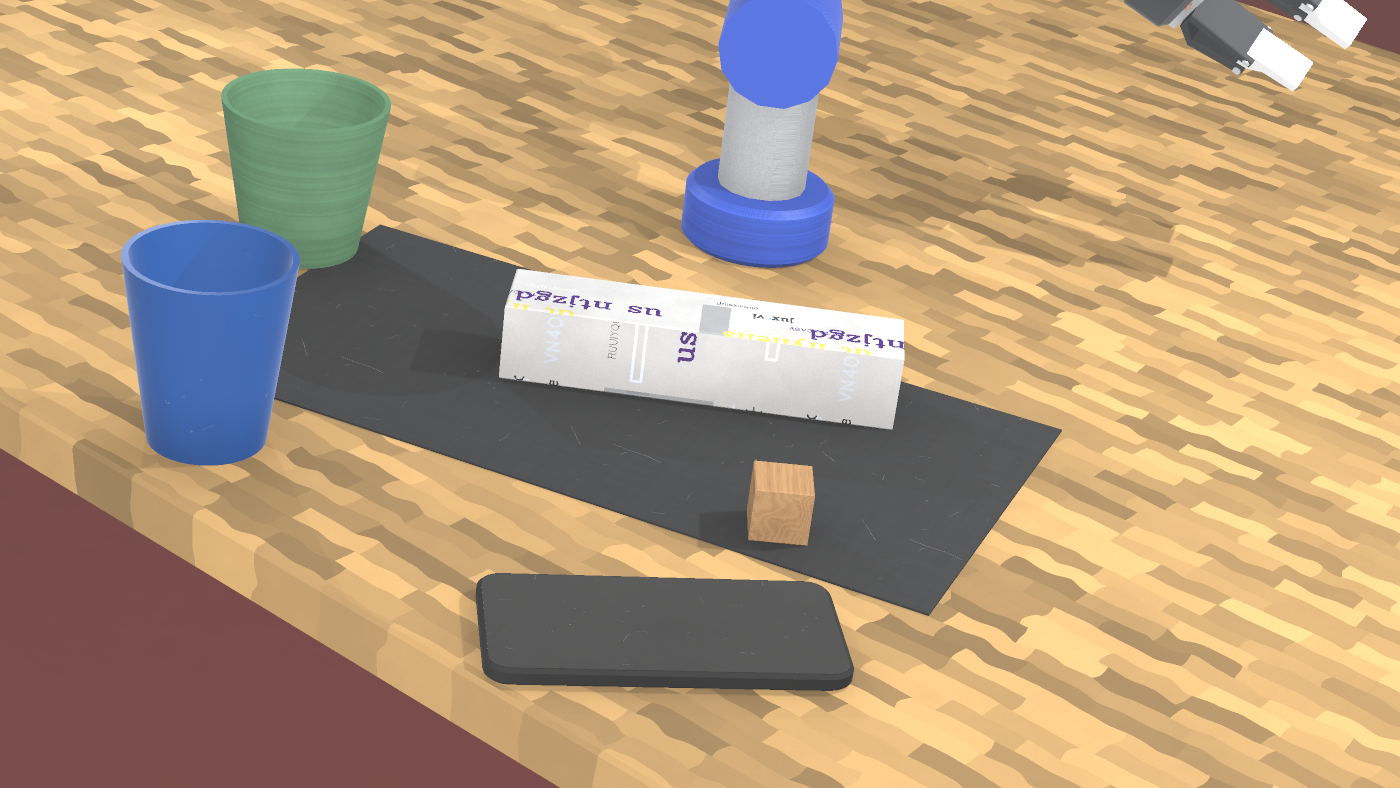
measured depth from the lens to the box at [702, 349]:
1.23 m
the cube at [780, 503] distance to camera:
1.12 m
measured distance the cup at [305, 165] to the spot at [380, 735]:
1.28 m
